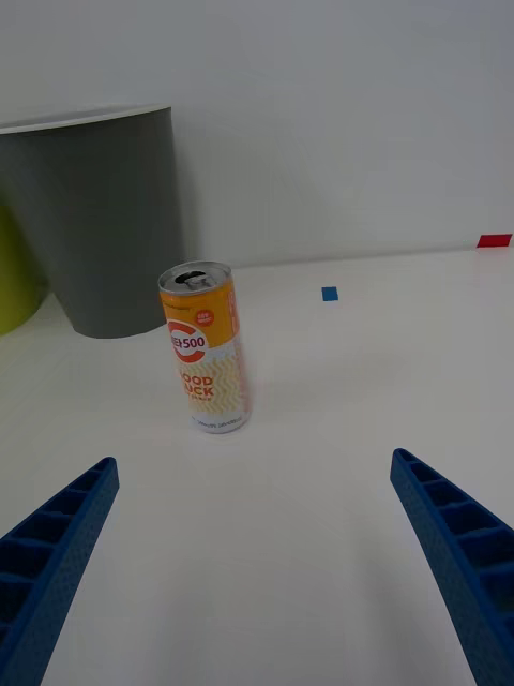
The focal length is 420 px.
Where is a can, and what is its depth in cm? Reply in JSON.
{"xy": [207, 349], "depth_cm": 29.7}
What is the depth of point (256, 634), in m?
0.219
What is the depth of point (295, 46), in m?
0.479
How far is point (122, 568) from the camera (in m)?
0.257
